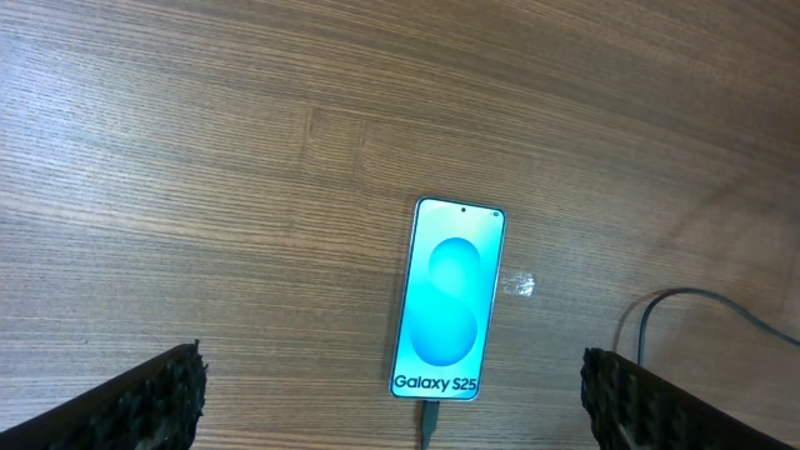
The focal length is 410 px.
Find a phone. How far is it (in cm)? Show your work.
Position in the image: (459, 229)
Edges: (432, 399), (462, 203)
Apparent size = sqrt((462 - 432)**2 + (399 - 203)**2) = 198 px
Physical size ~ 14.5 cm
Depth = focal length * physical size / apparent size = 410 * 14.5 / 198 = 30.0 cm
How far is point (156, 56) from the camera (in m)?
0.246
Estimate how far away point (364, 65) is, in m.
0.279
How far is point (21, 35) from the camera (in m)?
0.228
